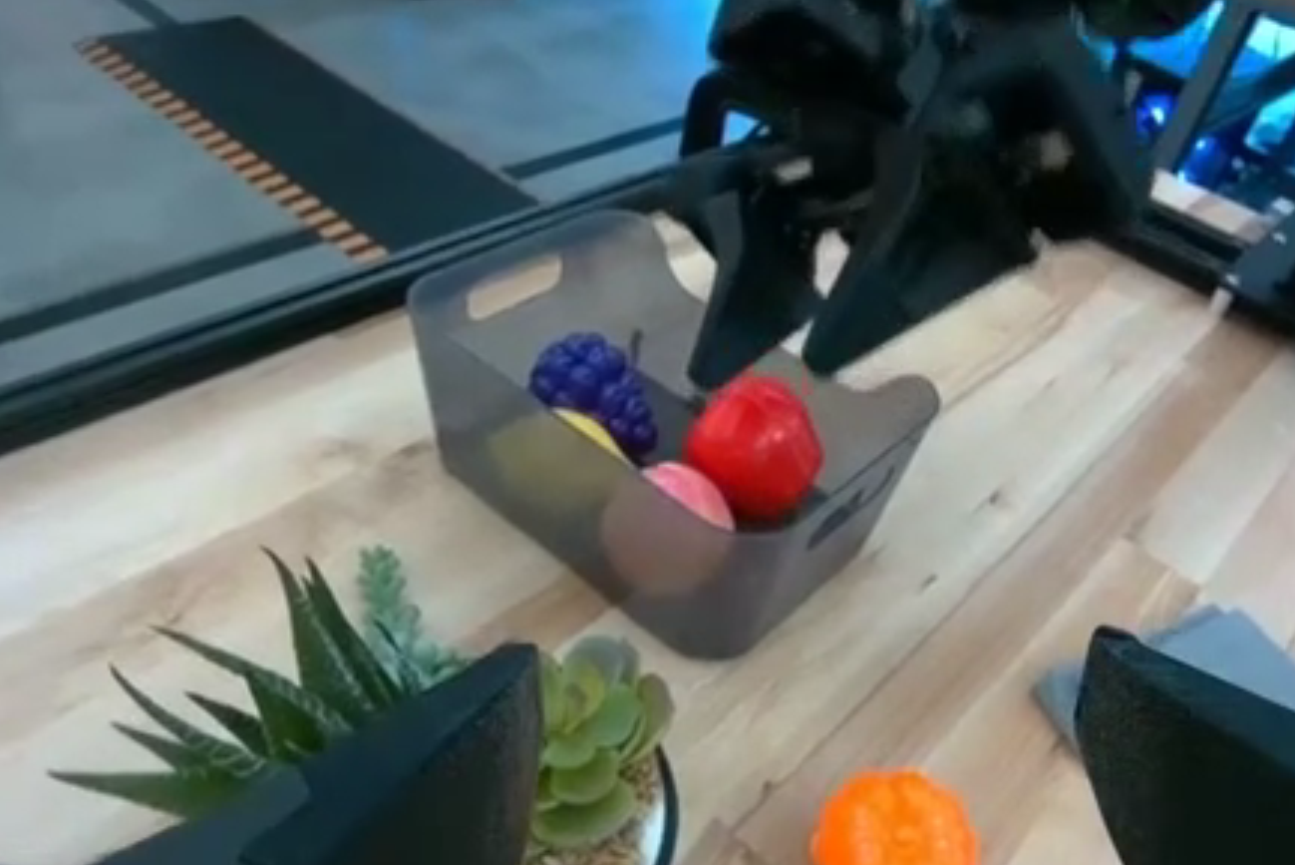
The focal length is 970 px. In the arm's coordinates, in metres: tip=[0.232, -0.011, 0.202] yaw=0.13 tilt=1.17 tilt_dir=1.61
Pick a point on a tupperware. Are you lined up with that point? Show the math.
Tupperware: at (533, 429)
Going straight down, the gripper lands: below the image
Offset right in the image ~ -0.049 m
Offset up in the image ~ 0.225 m
Image right, in the arm's axes = (cos(yaw), sin(yaw)) = (cos(0.13), sin(0.13)) = (0.992, 0.130)
Image up, in the arm's axes = (-sin(yaw), cos(yaw)) = (-0.130, 0.992)
Move = offset right * image right + offset up * image up = -0.049 * (0.992, 0.130) + 0.225 * (-0.130, 0.992) = (-0.078, 0.217) m
Goal = tip + move = (0.232, -0.011) + (-0.078, 0.217) = (0.154, 0.206) m
Length of the move = sqrt((-0.078)**2 + 0.217**2) = 0.231 m
Lined up (within 0.02 m)? 0.231 >= 0.02, so no
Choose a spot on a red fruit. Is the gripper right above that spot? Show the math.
Red fruit: at (755, 444)
Going straight down, the gripper lands: below the image
Offset right in the image ~ 0.042 m
Offset up in the image ~ 0.253 m
Image right, in the arm's axes = (cos(yaw), sin(yaw)) = (cos(0.13), sin(0.13)) = (0.992, 0.130)
Image up, in the arm's axes = (-sin(yaw), cos(yaw)) = (-0.130, 0.992)
Move = offset right * image right + offset up * image up = 0.042 * (0.992, 0.130) + 0.253 * (-0.130, 0.992) = (0.009, 0.256) m
Goal = tip + move = (0.232, -0.011) + (0.009, 0.256) = (0.241, 0.245) m
Length of the move = sqrt(0.009**2 + 0.256**2) = 0.256 m
Lined up (within 0.02 m)? 0.256 >= 0.02, so no
